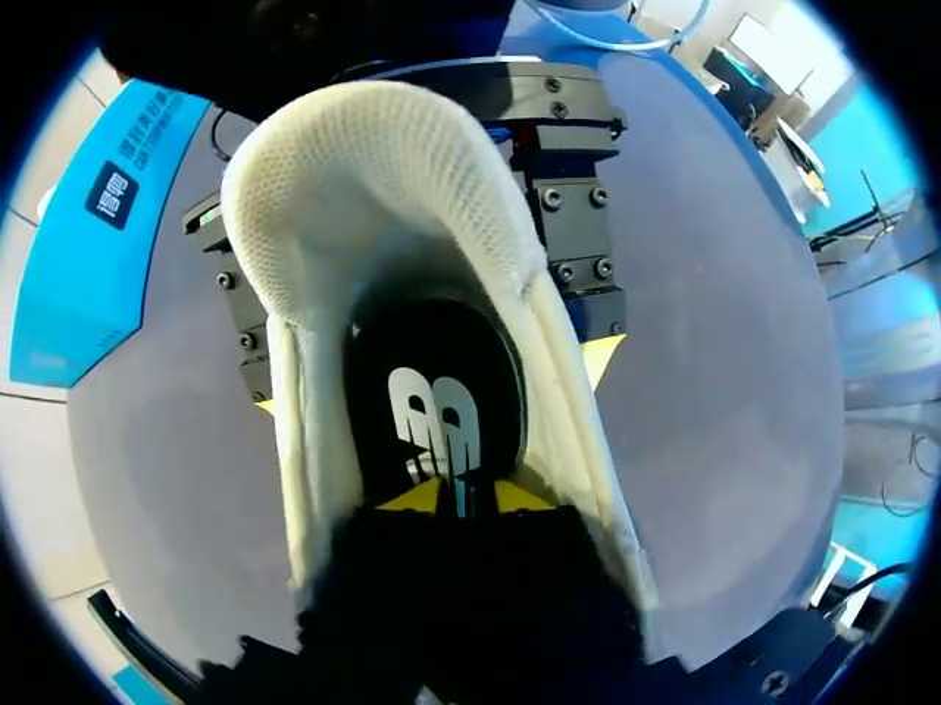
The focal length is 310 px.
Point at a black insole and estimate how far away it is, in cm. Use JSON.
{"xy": [433, 378], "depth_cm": 9.8}
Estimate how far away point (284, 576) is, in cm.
12.6
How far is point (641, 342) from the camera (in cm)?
14.3
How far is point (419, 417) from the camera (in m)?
0.097
